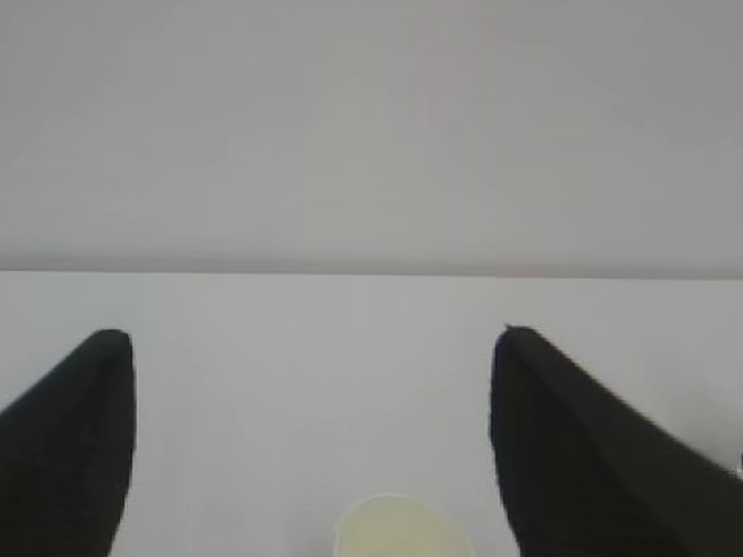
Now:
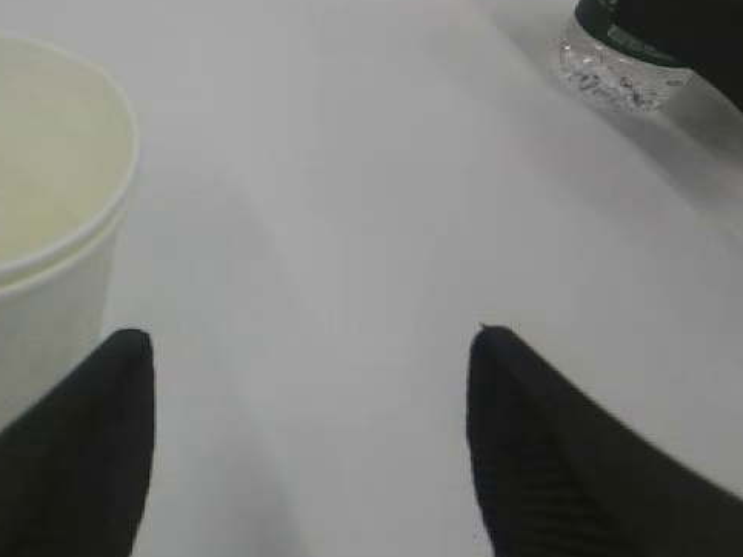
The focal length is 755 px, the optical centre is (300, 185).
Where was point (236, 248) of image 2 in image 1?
out of view
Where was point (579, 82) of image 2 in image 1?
out of view
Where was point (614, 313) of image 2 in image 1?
out of view
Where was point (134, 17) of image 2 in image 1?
[447, 419]
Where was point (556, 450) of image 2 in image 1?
on the gripper
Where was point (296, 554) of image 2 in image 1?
out of view
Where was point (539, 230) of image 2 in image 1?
out of view
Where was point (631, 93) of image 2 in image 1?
out of view
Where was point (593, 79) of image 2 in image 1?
out of view
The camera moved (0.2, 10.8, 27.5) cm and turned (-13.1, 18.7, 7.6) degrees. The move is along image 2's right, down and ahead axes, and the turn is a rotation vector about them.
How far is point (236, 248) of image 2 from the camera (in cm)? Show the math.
Same point in image 1: out of view, so can't triangulate
Depth by eye ≈ 23.4 cm
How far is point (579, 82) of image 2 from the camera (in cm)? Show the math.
Same point in image 1: out of view, so can't triangulate
Depth by eye ≈ 33.9 cm
